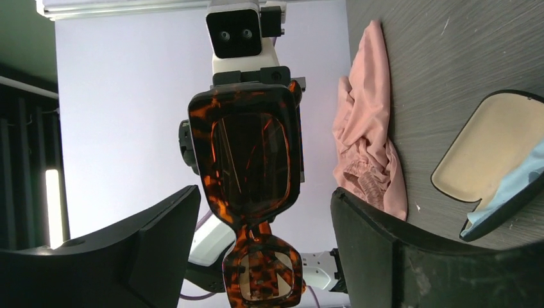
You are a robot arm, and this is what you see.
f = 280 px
1. Give me the range from the camera to pixel (394,106). Give it in centimetres. Answer in JSON.
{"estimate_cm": 54.9}
2. Is pixel (493,175) less than 10 cm away from where the picture was taken? Answer in JSON.
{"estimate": false}
3. distance from camera to pixel (179,235)? Give it in centimetres. Answer in JSON.
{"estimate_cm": 11.6}
4. Pixel (509,243) vs pixel (154,247): is the first one farther from the camera? Answer in JSON.
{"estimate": true}
5. Give an estimate of the distance between pixel (208,239) and pixel (179,235). Give it in centimetres. Answer in JSON.
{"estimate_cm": 33.0}
6. I want to know how far pixel (208,239) is from the camera. Give it in centimetres. Answer in JSON.
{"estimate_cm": 42.7}
7. What distance separates pixel (112,158) from the camera? Give it in centimetres. Answer in JSON.
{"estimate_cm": 87.4}
8. Checking: how far is pixel (112,158) from pixel (394,106)? Give it in centimetres. Answer in JSON.
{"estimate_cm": 81.9}
